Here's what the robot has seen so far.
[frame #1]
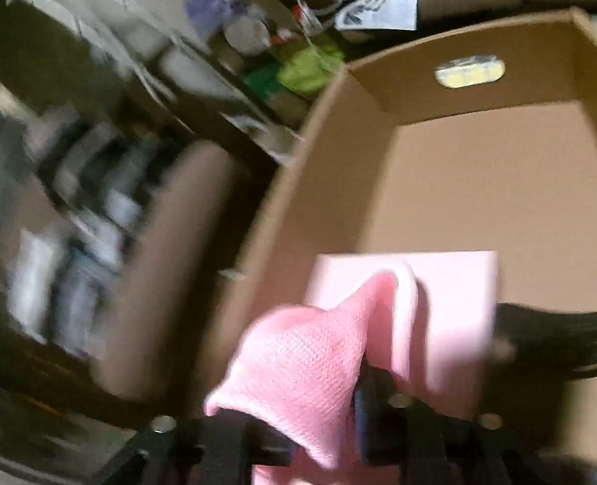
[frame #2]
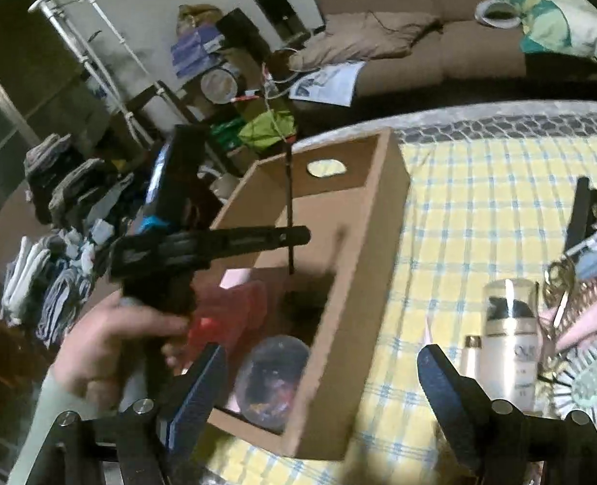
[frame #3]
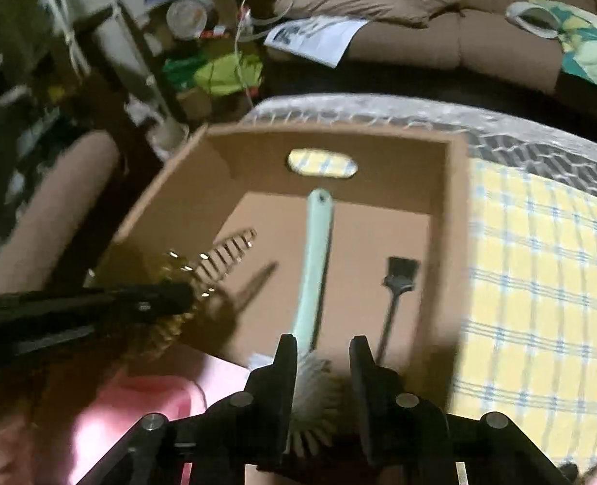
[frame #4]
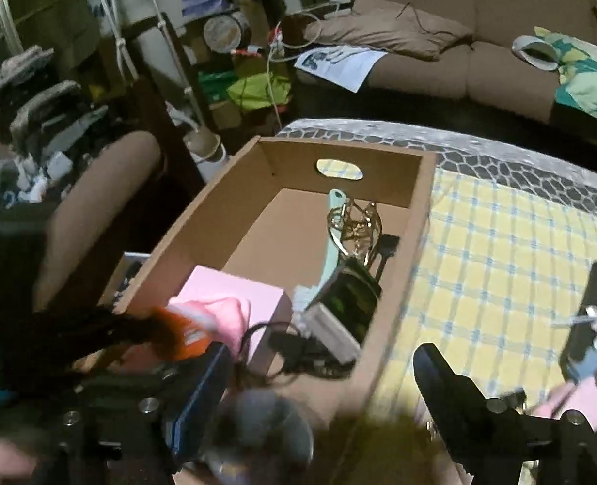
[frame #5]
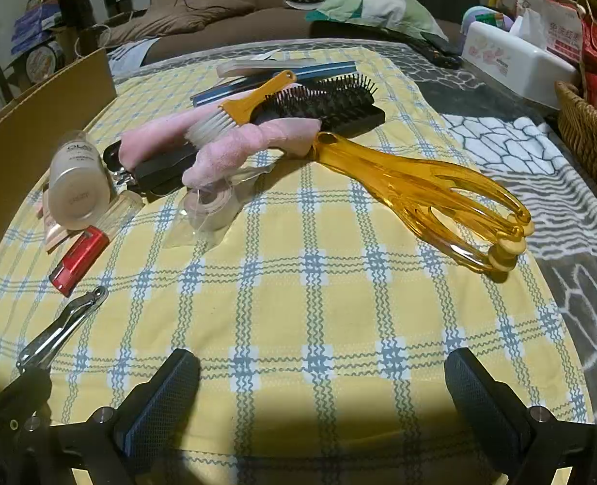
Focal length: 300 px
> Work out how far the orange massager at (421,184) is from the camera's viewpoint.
14.7 cm
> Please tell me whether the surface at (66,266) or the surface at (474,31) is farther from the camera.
The surface at (474,31)
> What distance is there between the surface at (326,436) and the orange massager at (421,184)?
12.8 cm
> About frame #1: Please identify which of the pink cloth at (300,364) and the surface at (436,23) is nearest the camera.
The pink cloth at (300,364)
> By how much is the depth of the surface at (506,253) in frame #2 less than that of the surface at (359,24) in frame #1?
48.4 cm
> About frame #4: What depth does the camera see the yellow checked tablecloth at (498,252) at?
28.7 cm
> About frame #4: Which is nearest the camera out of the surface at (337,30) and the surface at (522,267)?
The surface at (522,267)
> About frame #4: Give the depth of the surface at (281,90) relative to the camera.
117.3 cm
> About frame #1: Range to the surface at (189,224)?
70.0 cm
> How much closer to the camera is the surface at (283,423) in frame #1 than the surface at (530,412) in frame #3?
6.2 cm
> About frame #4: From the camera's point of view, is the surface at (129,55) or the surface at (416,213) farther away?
The surface at (129,55)
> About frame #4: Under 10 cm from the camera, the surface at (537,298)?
No
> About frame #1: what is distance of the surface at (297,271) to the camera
19.6 cm
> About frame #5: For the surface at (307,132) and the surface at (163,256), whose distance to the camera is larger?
The surface at (307,132)
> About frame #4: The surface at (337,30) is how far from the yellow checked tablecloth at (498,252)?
97.8 cm
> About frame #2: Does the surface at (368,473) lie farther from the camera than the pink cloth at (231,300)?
No
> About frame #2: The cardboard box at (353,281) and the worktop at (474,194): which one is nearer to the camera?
The cardboard box
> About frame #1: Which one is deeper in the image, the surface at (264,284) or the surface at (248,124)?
The surface at (248,124)
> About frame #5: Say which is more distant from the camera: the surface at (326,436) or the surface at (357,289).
The surface at (357,289)
